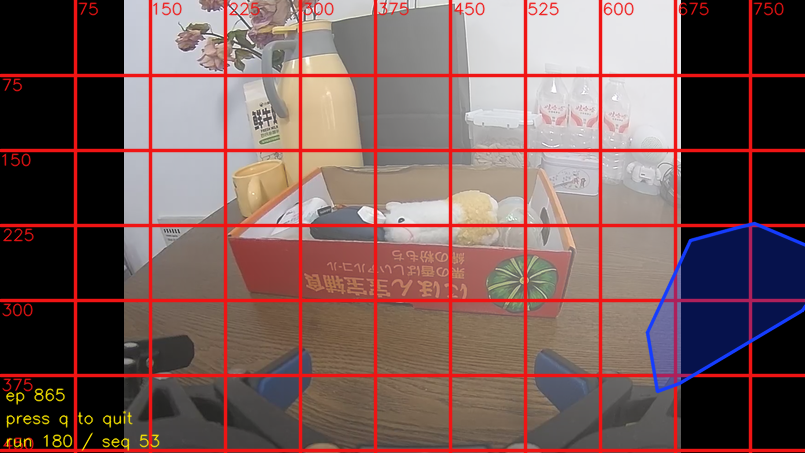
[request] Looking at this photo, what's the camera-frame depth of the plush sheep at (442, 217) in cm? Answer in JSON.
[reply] {"value_cm": 33.7}
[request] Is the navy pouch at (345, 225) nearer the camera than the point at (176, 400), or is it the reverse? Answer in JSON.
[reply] {"value": "point at (176, 400)"}
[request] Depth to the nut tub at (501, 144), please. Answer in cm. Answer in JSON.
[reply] {"value_cm": 56.0}
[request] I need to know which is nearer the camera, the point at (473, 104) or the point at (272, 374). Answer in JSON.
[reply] {"value": "point at (272, 374)"}
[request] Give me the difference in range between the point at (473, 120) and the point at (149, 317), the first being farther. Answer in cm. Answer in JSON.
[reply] {"value_cm": 22.6}
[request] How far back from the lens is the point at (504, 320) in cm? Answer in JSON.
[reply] {"value_cm": 28.5}
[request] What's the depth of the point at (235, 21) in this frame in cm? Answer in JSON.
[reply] {"value_cm": 72.9}
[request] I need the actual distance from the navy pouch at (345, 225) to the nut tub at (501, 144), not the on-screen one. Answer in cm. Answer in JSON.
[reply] {"value_cm": 34.7}
